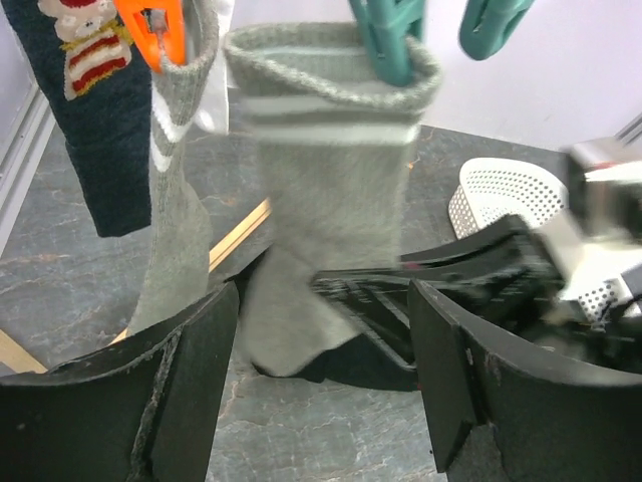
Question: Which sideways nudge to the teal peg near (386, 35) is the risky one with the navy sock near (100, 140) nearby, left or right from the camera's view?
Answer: left

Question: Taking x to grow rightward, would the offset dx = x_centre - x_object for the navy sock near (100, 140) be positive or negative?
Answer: positive

